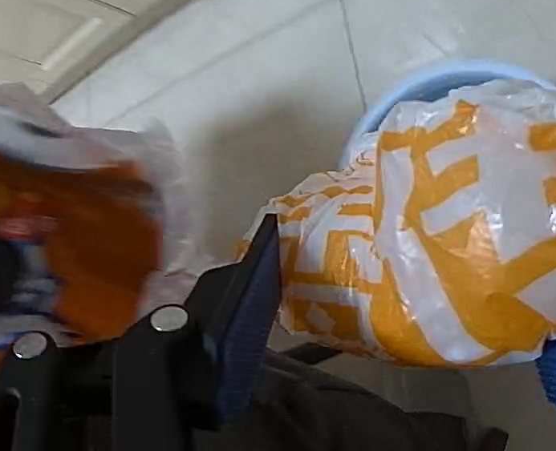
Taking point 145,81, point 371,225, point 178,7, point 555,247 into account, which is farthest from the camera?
point 145,81

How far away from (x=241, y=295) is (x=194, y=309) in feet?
0.03

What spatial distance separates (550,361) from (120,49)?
120.9 centimetres

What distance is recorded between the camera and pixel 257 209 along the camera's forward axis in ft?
2.85

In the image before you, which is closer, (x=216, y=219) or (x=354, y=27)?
(x=354, y=27)

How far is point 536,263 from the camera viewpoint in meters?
0.07

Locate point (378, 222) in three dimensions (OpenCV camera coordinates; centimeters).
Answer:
(1.9, -0.1, 9.2)

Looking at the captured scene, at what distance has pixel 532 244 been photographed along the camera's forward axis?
0.07m

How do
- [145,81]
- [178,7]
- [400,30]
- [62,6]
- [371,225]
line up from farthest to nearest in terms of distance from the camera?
[145,81], [178,7], [62,6], [400,30], [371,225]

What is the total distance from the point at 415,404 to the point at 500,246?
71.5 cm

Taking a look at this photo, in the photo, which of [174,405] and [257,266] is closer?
[174,405]

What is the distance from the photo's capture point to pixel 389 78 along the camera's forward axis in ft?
2.30

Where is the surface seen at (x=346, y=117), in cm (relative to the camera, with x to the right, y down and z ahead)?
(10.5, -16.8, 75.1)

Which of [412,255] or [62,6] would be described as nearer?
[412,255]

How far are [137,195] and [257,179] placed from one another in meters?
0.51

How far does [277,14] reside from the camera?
829 millimetres

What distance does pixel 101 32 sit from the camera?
3.349 ft

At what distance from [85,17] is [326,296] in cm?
104.2

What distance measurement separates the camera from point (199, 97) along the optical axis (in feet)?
3.13

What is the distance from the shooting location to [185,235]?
397mm

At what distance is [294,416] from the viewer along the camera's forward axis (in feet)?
0.94

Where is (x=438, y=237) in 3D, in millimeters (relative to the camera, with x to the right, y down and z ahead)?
(25, 2, 77)

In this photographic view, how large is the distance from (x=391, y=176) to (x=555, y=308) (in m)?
0.04
